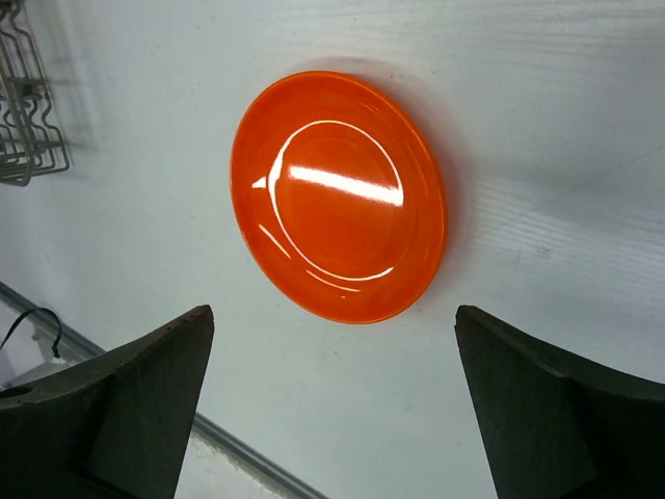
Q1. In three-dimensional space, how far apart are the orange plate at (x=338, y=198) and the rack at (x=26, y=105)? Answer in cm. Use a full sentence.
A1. The estimated distance from the rack at (x=26, y=105) to the orange plate at (x=338, y=198) is 36.8 centimeters.

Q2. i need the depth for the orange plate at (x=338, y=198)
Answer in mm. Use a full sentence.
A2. From where the picture was taken, the orange plate at (x=338, y=198) is about 244 millimeters away.

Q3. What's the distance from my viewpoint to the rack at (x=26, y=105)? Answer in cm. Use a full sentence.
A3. The rack at (x=26, y=105) appears at a camera distance of 40.4 centimeters.

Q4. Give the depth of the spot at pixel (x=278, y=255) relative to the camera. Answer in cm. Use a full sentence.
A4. The z-distance from the camera to the spot at pixel (x=278, y=255) is 28.2 centimeters.

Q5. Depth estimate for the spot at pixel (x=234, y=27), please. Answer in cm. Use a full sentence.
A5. The range from the camera to the spot at pixel (x=234, y=27) is 24.8 centimeters.

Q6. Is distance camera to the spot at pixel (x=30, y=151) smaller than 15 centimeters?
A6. no

